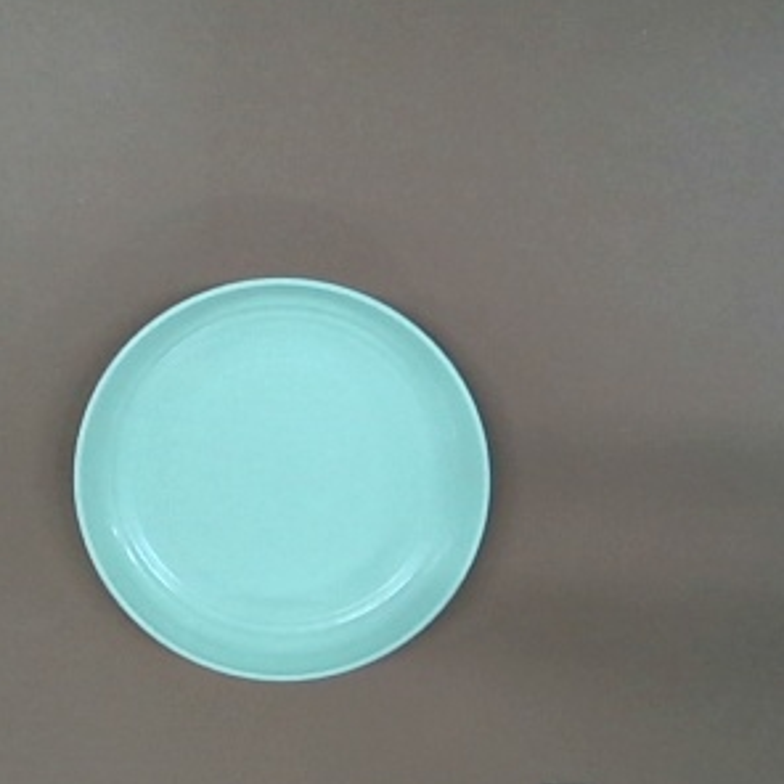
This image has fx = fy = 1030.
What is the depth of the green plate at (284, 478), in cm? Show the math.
True size: about 19.9 cm
Opposite edges: (75, 480), (491, 480)
Size in the image = 491 - 75 = 416 px
Distance = focal length * true size / size in the image = 1030 * 19.9 / 416 = 49.3 cm
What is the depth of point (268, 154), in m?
0.483
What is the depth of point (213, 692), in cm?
54.2
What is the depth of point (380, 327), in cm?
48.1
